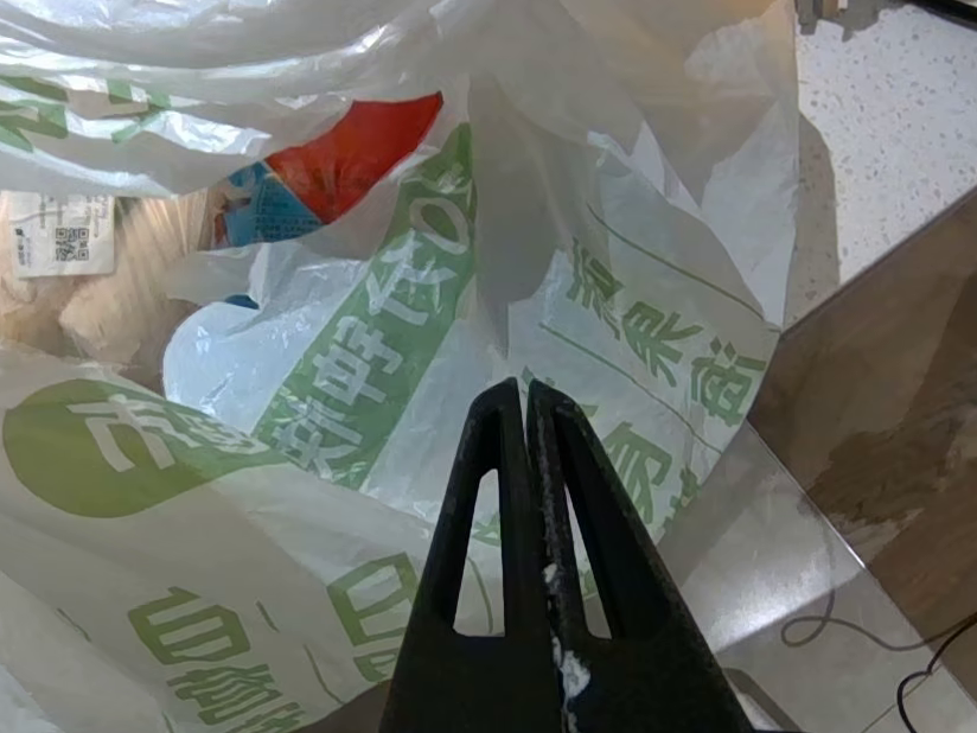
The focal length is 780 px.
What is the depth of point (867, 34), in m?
0.349
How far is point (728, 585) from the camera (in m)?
1.126
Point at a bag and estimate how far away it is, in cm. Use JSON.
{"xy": [42, 561], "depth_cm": 16.5}
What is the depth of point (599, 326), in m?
0.226
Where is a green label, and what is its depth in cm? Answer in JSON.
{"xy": [109, 448], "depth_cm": 15.9}
